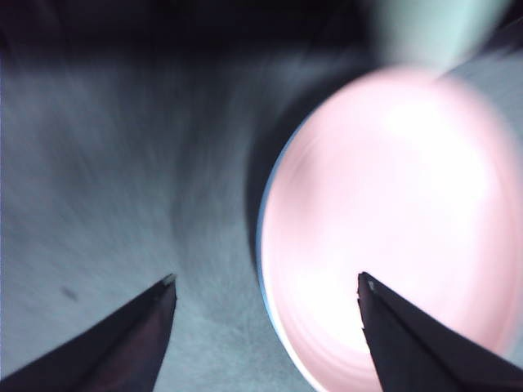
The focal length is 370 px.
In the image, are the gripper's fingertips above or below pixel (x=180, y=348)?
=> Above
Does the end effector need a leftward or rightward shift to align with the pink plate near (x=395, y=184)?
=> Right
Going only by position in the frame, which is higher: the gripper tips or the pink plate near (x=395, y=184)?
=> The pink plate near (x=395, y=184)
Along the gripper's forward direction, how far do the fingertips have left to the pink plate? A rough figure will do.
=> 5 inches
